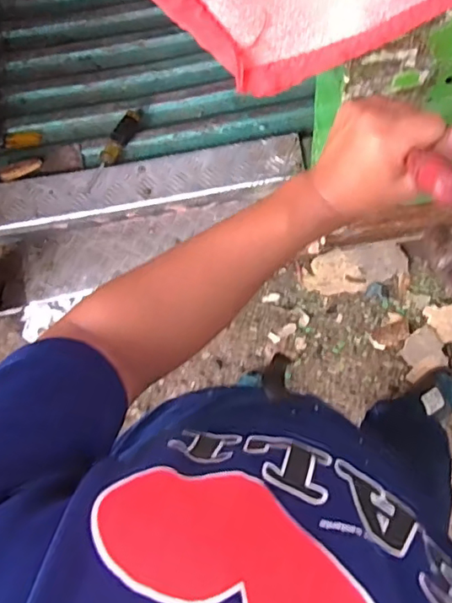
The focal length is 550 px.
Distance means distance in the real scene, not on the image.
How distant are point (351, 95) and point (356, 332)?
3.227 feet

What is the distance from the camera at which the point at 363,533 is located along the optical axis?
33.5 cm

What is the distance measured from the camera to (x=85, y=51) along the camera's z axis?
1.026m

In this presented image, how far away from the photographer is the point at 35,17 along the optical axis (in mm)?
1037

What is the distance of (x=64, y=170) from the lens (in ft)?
3.275

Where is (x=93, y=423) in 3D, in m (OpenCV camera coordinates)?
(-0.077, 0.066, 0.357)

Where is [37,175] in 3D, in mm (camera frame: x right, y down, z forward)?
(-335, -243, 1003)

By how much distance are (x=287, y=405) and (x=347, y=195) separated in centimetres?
18.7

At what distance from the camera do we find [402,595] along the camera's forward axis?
295 mm

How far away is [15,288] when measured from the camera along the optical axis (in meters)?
1.242

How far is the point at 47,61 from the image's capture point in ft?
3.350

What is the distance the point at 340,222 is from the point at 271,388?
0.593ft

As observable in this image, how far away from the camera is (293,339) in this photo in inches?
54.82

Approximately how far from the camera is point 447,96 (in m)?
0.482

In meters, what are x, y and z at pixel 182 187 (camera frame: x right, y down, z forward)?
(-0.073, -0.219, 0.980)

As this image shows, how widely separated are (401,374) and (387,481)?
3.280 feet
